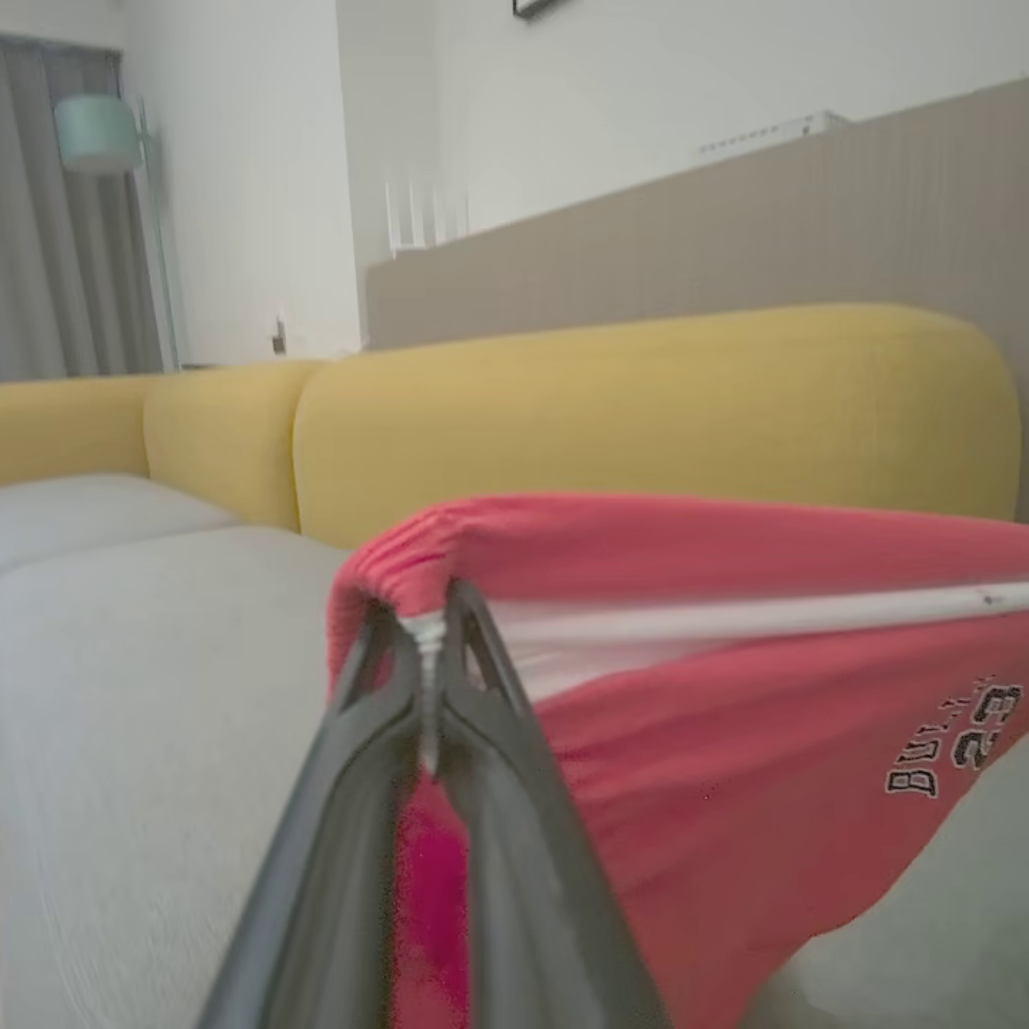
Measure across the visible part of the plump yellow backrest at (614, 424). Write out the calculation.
True span ≈ 109.3 cm
Opposite edges: (295, 438), (1016, 407)
Apparent span = sqrt((1016 - 295)^2 + (438 - 407)^2) = 722 px
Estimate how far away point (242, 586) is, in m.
0.93
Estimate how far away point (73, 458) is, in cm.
228.3
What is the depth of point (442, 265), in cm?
142.7
